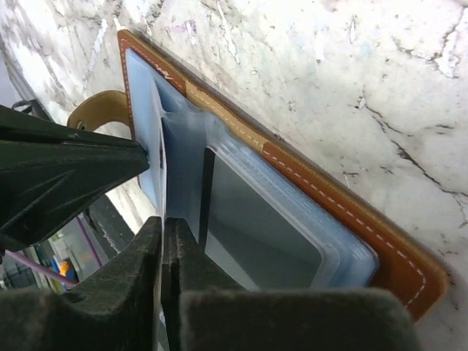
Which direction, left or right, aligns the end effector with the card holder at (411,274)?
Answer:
right
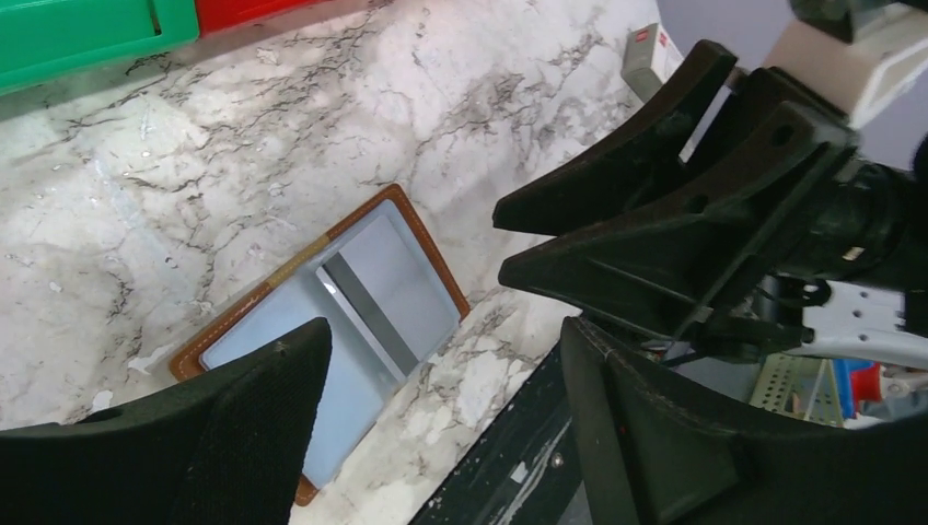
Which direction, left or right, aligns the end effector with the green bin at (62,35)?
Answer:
left
